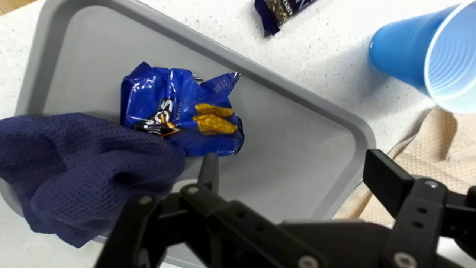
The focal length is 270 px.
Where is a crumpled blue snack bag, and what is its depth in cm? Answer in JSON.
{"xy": [167, 104], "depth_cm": 26.9}
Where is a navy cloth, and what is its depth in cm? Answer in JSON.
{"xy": [86, 167], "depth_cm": 23.6}
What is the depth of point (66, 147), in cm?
26.7
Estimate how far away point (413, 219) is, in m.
0.090
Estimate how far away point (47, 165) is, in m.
0.284
